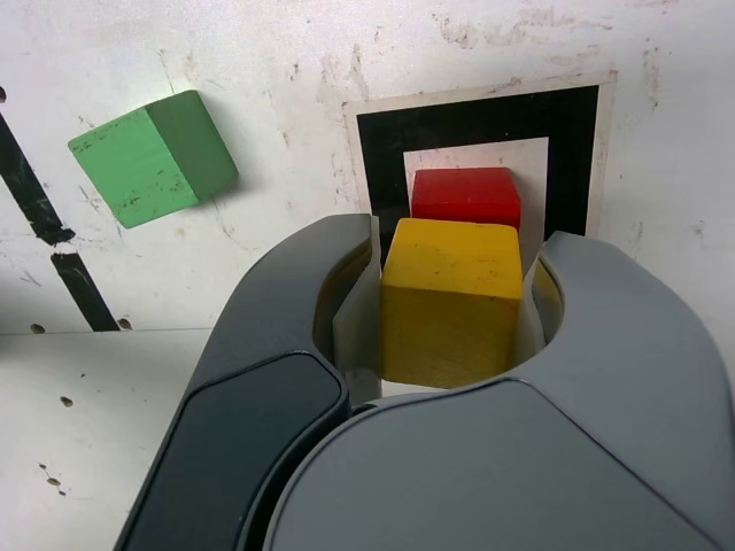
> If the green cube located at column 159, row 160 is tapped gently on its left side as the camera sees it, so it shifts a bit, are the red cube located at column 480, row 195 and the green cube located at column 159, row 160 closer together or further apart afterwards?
closer together
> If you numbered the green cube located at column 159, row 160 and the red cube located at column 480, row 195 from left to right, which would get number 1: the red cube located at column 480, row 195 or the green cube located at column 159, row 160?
the green cube
